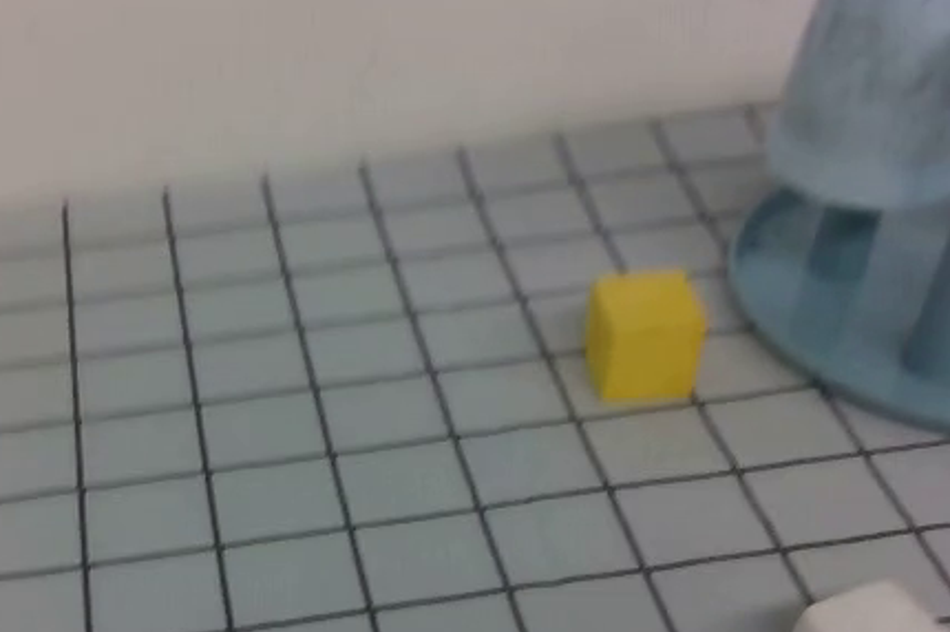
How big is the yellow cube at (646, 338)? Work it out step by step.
Physical size ~ 5.1 cm
Endpoints: (643, 274), (649, 399)
Apparent size = sqrt((649 - 643)**2 + (399 - 274)**2) = 125 px
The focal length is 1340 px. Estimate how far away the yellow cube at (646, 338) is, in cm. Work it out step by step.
Distance = focal length * physical size / apparent size = 1340 * 5.1 / 125 = 54.7 cm
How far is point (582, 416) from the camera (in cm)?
54.5
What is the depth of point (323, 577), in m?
0.49
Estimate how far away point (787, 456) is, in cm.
52.3
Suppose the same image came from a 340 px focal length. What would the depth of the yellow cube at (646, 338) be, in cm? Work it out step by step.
Distance = focal length * physical size / apparent size = 340 * 5.1 / 125 = 13.9 cm
